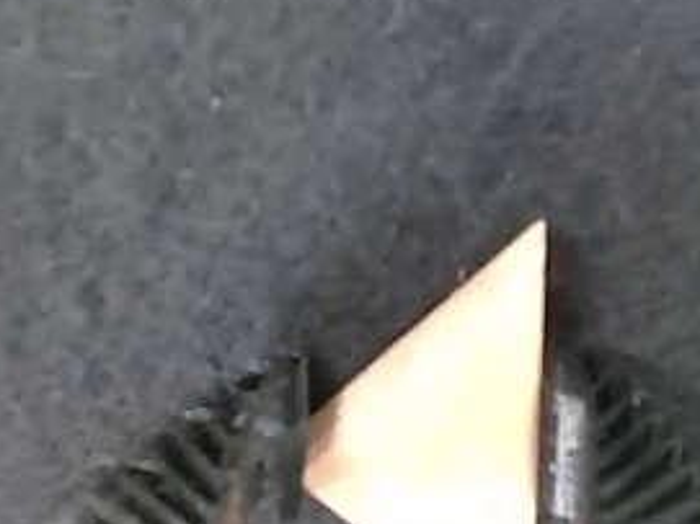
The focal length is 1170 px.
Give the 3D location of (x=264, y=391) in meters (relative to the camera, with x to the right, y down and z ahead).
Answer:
(-0.008, 0.012, 0.112)

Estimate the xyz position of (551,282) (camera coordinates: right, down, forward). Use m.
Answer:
(0.019, 0.002, 0.110)

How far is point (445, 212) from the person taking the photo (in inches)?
4.25

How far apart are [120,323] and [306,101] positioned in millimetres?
29

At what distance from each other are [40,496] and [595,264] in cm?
6.1

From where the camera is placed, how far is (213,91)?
10.4cm

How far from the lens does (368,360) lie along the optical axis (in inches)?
4.47

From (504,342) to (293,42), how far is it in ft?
0.11

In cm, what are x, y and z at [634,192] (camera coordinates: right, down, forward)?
(2.6, -0.6, 10.6)

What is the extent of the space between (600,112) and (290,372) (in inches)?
1.50

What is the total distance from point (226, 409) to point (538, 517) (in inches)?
1.29

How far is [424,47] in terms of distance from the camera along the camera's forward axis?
101mm

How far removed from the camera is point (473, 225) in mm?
108

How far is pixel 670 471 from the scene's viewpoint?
0.333 feet

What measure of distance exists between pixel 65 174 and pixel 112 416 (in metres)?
0.03

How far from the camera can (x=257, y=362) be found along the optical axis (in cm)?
11.5

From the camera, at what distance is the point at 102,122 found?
0.347 ft

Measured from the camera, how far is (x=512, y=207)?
4.22 inches
